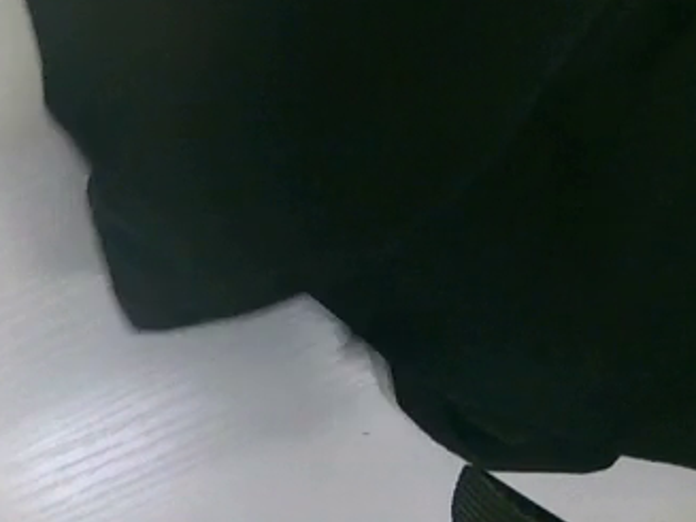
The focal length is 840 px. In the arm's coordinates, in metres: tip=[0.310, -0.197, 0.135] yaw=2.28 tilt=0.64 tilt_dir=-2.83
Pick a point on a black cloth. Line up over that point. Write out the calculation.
Black cloth: at (571, 126)
Going straight down, the gripper lands at: (115, 328)
Gap right in the image ≈ 0.146 m
Gap up in the image ≈ 0.061 m
Image right, in the arm's axes = (cos(yaw), sin(yaw)) = (cos(2.28), sin(2.28)) = (-0.651, 0.759)
Image up, in the arm's axes = (-sin(yaw), cos(yaw)) = (-0.759, -0.651)
Move = gap right × image right + gap up × image up = 0.146 × (-0.651, 0.759) + 0.061 × (-0.759, -0.651) = (-0.141, 0.071) m
Goal = tip + move = (0.310, -0.197) + (-0.141, 0.071) = (0.169, -0.126) m
Distance to move = √((-0.141)² + 0.071²) = 0.158 m
Lined up to begin with (within 0.02 m)? 0.158 ≥ 0.02, so no
